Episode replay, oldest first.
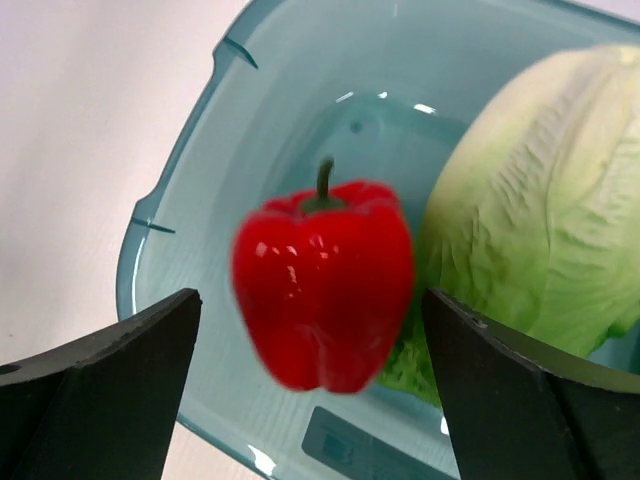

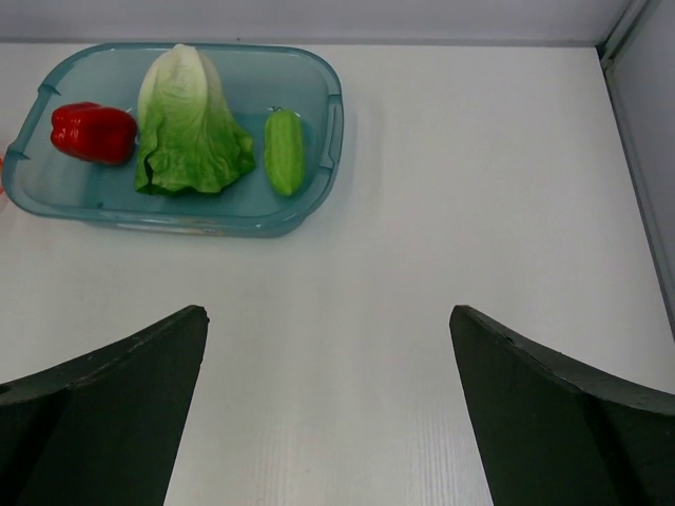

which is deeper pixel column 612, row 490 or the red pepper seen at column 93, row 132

The red pepper seen at column 93, row 132.

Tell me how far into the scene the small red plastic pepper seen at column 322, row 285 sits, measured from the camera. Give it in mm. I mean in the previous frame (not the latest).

129 mm.

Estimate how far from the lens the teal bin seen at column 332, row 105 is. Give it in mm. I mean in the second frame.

466 mm.

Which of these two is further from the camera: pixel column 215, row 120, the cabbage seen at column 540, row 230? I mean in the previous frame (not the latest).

Pixel column 215, row 120.

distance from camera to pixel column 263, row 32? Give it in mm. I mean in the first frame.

196 mm.

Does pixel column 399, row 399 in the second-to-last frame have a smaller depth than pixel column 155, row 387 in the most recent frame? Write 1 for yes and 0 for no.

0

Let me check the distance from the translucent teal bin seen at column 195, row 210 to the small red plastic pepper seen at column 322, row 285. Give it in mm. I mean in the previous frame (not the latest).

107 mm.

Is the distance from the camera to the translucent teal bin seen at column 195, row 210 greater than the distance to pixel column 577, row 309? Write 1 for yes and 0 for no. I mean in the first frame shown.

1

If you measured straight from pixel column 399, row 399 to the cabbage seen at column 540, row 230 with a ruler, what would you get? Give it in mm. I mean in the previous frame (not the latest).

147 mm.

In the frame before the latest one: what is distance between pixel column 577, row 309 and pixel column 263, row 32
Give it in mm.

189 mm.

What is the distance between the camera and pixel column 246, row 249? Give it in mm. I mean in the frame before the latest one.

136 mm.

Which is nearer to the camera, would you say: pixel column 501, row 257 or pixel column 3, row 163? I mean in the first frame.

Pixel column 501, row 257.

